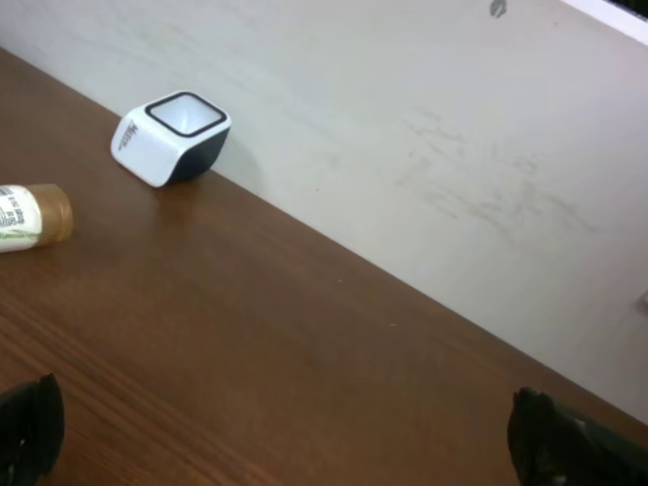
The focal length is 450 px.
Comparing how far pixel (x=9, y=34) and pixel (x=42, y=166) are from the camera, the farther is pixel (x=9, y=34).
Pixel (x=379, y=194) lies at roughly 61.5 centimetres from the camera.
From pixel (x=42, y=166) to pixel (x=102, y=400) it is 28.7 centimetres.
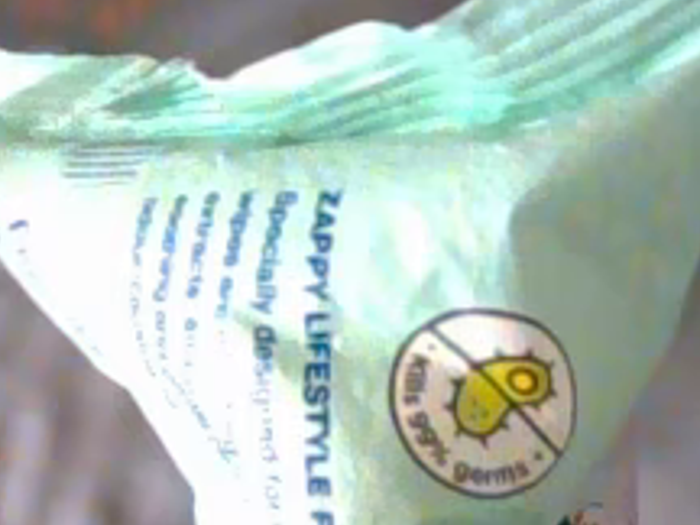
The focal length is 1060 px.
Comparing how far pixel (x=494, y=309) and pixel (x=40, y=8) are from the camera, the farther is pixel (x=40, y=8).
Pixel (x=481, y=196) lies at roughly 7.4 centimetres from the camera.
From pixel (x=588, y=34) to pixel (x=494, y=309) it is 2.9 centimetres.
